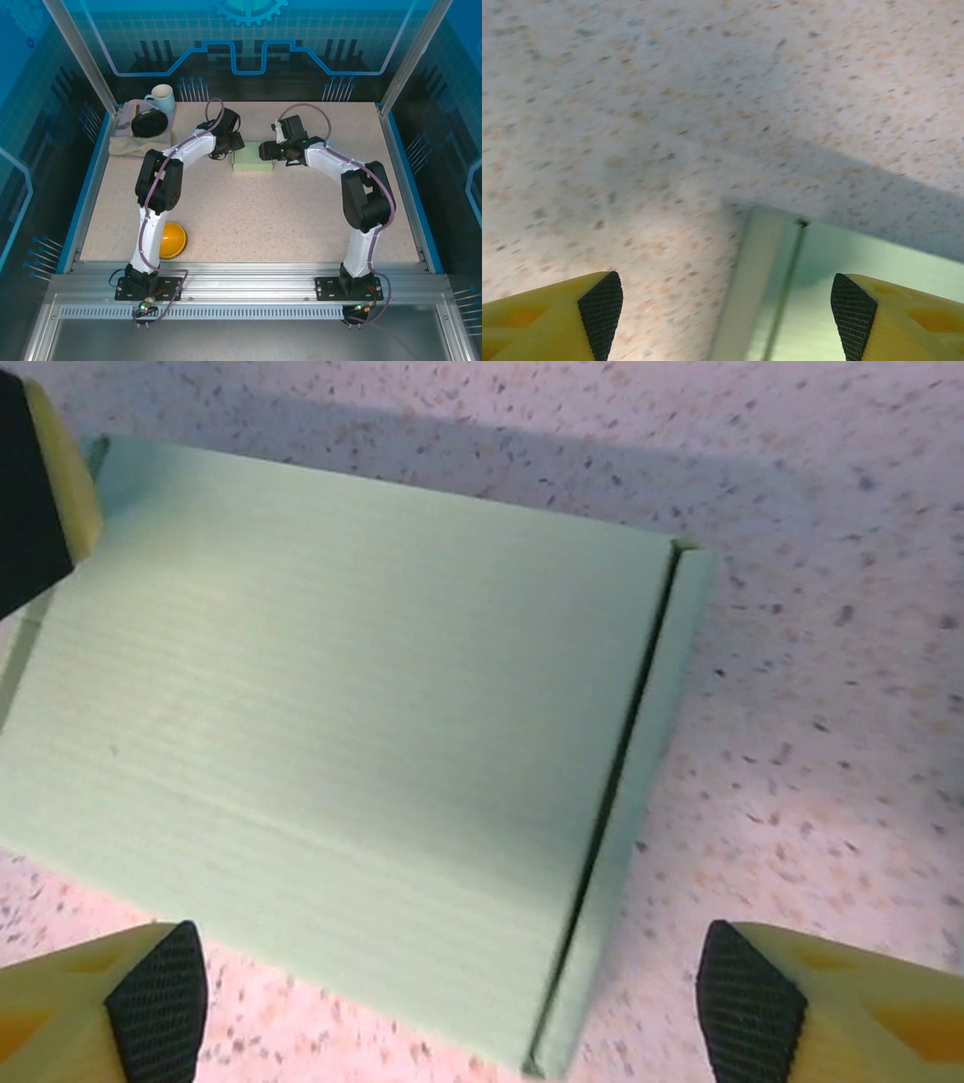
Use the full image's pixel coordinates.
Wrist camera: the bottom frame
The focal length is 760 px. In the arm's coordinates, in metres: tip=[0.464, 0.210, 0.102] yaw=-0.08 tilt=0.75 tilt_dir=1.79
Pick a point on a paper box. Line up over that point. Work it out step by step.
Paper box: pixel (340, 750)
Where the gripper would land: (519, 933)
Offset right in the picture ≈ -0.035 m
Offset up in the picture ≈ 0.034 m
Picture right, in the arm's axes = (cos(yaw), sin(yaw)) = (cos(-0.08), sin(-0.08)) = (0.997, -0.080)
Picture up, in the arm's axes = (-sin(yaw), cos(yaw)) = (0.080, 0.997)
Move = offset right × picture right + offset up × picture up = -0.035 × (0.997, -0.080) + 0.034 × (0.080, 0.997) = (-0.032, 0.037) m
Goal = tip + move = (0.464, 0.210) + (-0.032, 0.037) = (0.432, 0.247) m
Length of the move = √((-0.032)² + 0.037²) = 0.049 m
Lined up to begin with (within 0.02 m)? 0.049 ≥ 0.02, so no
